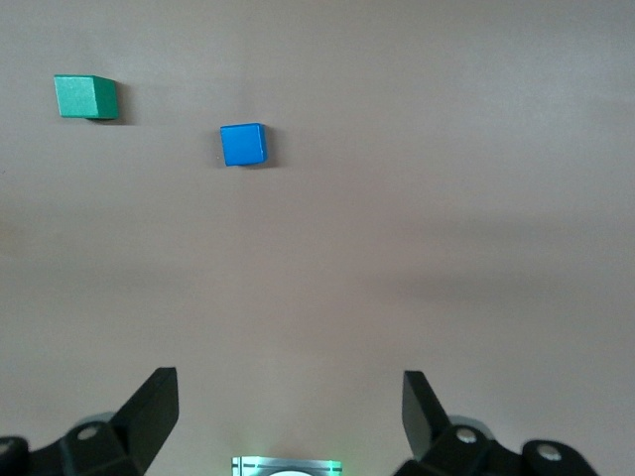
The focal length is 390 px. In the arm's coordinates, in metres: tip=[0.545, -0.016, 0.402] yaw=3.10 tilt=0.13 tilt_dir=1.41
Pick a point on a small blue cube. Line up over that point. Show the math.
Small blue cube: pixel (243, 139)
Spot straight below the gripper: (313, 212)
Offset right in the picture: about -0.085 m
Offset up in the picture: about 0.104 m
Picture right, in the arm's axes = (cos(yaw), sin(yaw)) = (cos(3.10), sin(3.10)) = (-0.999, 0.042)
Picture up, in the arm's axes = (-sin(yaw), cos(yaw)) = (-0.042, -0.999)
Move = offset right * picture right + offset up * picture up = -0.085 * (-0.999, 0.042) + 0.104 * (-0.042, -0.999) = (0.081, -0.107) m
Target = tip + move = (0.545, -0.016) + (0.081, -0.107) = (0.626, -0.123) m
Distance to move = sqrt(0.081^2 + (-0.107)^2) = 0.134 m
Lined up before moving (within 0.02 m)? 0.134 >= 0.02, so no
